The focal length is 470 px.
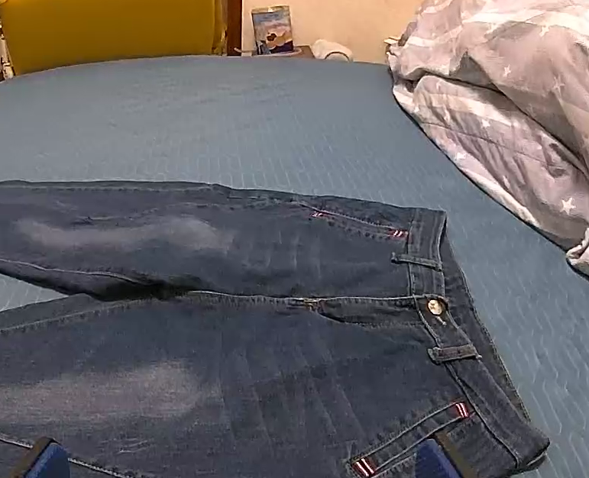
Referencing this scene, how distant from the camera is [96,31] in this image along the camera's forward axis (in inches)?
62.24

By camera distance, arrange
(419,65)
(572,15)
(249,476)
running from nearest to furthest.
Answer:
(249,476)
(572,15)
(419,65)

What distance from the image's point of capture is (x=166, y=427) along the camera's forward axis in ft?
1.122

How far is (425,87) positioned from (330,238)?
66.8 centimetres

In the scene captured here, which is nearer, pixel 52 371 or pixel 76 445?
pixel 76 445

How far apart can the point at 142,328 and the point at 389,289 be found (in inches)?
10.33

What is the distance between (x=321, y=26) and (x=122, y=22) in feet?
3.641

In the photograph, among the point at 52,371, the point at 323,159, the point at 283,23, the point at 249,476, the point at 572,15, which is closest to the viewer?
the point at 249,476

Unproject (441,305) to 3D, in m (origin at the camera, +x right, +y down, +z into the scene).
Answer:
(0.159, 0.067, 0.489)

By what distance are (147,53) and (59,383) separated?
5.383 feet

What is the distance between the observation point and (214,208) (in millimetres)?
636

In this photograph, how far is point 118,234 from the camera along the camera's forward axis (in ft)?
1.865

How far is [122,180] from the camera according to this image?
74.3 cm

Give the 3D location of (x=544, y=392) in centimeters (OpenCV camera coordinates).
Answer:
(26.3, 14.6, 41.9)

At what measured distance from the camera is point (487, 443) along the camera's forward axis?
0.352 meters

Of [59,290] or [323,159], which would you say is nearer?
[59,290]

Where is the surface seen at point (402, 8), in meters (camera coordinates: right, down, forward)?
(0.590, -1.240, 2.249)

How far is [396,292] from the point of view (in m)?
0.501

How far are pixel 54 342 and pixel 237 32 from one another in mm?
2229

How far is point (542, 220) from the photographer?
0.704 metres

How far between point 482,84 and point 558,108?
0.877 ft

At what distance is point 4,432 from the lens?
0.316m
